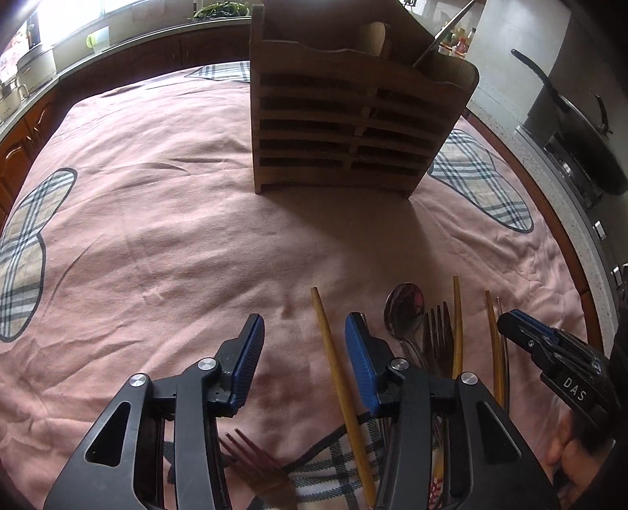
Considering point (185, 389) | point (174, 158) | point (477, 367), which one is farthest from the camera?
point (174, 158)

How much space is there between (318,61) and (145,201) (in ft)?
0.529

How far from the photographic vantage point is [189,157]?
0.193m

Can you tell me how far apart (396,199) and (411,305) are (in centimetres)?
10.4

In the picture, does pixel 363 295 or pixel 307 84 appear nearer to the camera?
pixel 307 84

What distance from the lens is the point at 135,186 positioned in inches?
6.64

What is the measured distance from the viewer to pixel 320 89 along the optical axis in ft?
0.374

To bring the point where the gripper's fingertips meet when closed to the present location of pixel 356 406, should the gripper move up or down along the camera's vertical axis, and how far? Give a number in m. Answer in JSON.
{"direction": "down", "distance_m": 0.048}

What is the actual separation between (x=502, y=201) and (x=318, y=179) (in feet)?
0.836

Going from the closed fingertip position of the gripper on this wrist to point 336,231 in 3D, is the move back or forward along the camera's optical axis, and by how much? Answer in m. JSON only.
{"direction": "forward", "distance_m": 0.040}

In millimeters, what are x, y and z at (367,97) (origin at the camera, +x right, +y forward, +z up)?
(40, 120, 96)

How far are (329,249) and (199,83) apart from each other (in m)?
0.351

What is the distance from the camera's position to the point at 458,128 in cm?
31.2

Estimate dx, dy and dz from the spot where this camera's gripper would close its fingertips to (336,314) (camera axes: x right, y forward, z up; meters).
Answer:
(0.021, 0.010, 0.001)

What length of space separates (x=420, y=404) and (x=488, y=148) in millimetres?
455

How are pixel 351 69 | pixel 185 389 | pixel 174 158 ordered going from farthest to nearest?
pixel 174 158 → pixel 351 69 → pixel 185 389

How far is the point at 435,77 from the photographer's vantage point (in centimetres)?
12.4

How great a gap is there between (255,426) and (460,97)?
0.784 ft

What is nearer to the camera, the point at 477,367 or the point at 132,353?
the point at 132,353

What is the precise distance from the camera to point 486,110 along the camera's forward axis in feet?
1.071

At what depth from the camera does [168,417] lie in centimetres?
6.4

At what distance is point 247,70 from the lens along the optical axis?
324 millimetres

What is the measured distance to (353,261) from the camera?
0.526 feet

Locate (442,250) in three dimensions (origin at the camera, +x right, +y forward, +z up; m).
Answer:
(0.117, 0.178, 0.006)

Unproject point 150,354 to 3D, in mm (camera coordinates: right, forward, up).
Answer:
(-87, 111, -55)

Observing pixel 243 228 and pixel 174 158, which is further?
pixel 174 158

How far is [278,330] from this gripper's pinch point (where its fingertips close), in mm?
15
